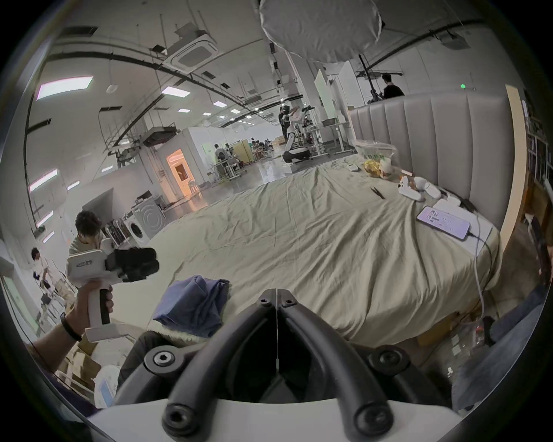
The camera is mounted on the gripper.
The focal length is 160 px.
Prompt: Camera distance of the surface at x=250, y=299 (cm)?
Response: Looks like 36.0cm.

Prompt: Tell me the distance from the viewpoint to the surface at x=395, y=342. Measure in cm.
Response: 17.4cm from the camera.

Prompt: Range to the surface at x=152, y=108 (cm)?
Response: About 475.1cm from the camera.

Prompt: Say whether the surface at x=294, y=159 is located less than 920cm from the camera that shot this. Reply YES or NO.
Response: YES

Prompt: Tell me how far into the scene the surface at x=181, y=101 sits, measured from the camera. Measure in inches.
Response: Roughly 211.4in.

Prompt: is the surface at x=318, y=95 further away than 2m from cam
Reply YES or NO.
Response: YES

